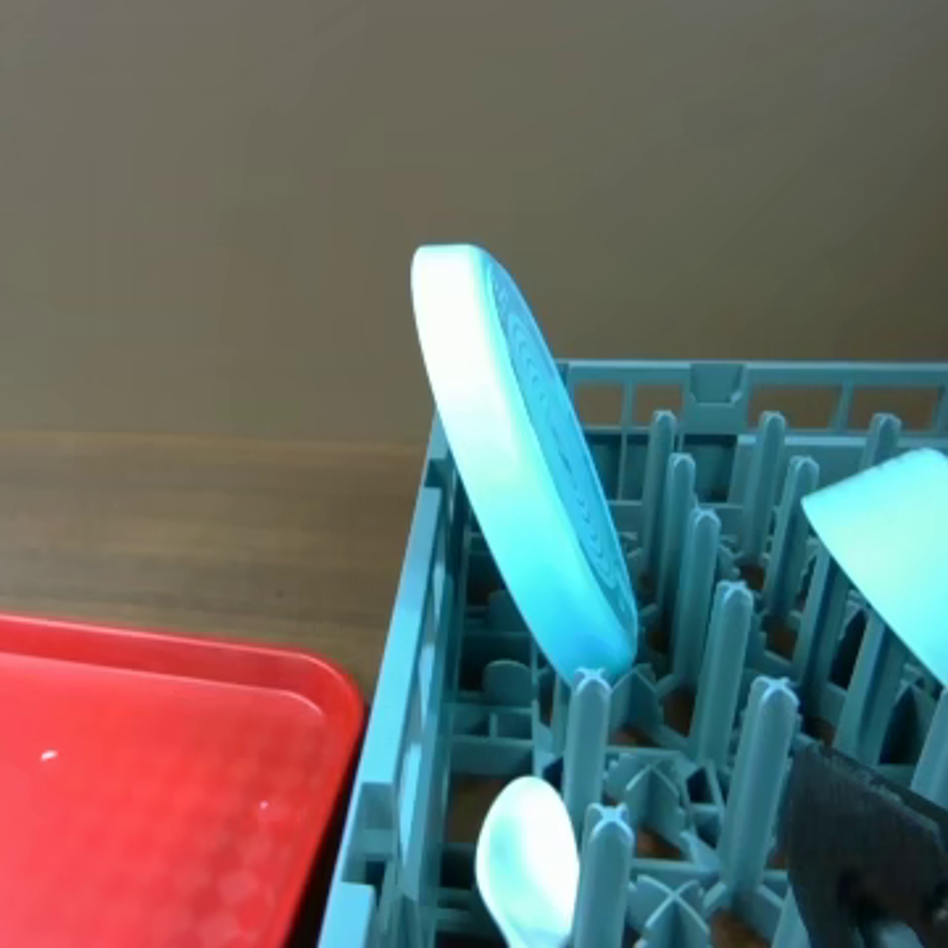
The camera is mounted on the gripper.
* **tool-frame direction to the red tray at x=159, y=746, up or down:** down
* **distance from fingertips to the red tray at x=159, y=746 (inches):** 11.5
